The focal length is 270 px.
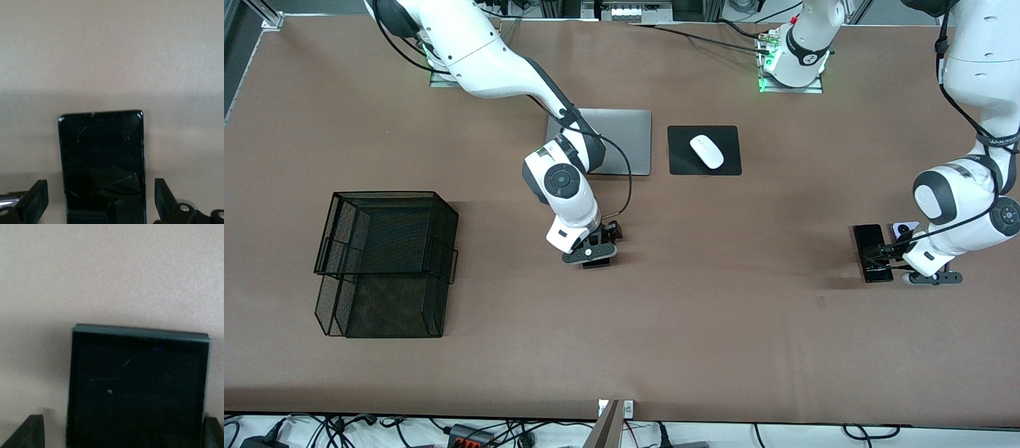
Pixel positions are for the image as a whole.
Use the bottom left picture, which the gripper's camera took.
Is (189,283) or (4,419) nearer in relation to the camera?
(189,283)

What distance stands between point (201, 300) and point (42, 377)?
0.103 metres

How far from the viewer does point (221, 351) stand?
14.4 cm

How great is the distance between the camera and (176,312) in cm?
14.8

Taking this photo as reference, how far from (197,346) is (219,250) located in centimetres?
5.6

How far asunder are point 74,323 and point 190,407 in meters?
0.079

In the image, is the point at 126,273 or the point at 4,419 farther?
the point at 4,419

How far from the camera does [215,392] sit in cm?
14.6

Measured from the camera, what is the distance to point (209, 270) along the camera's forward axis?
0.143 meters

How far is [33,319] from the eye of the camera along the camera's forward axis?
165mm

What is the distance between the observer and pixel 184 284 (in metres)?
0.146

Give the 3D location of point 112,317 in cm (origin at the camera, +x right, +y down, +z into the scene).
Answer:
(0.1, -1.1, 15.5)

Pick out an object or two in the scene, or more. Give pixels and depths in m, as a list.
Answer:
- squarish black phone [137,401]: 0.137 m

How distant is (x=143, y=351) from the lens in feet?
0.442

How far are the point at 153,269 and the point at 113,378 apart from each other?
0.209 ft

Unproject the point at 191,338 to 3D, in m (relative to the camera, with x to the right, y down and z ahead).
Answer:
(0.039, 0.001, 0.131)

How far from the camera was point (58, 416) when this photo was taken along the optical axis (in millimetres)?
165
